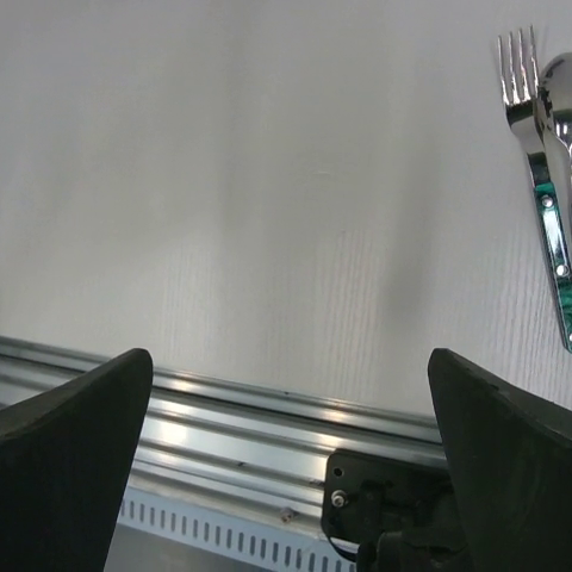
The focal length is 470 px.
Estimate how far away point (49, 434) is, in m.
0.087
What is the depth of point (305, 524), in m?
0.381
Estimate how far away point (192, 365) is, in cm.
40.2
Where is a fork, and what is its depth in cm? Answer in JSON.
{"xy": [518, 68], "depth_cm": 30.9}
